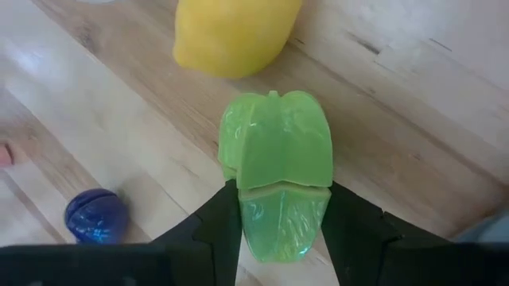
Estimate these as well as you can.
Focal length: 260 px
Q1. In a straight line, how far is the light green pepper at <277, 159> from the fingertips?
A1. About 2.5 centimetres.

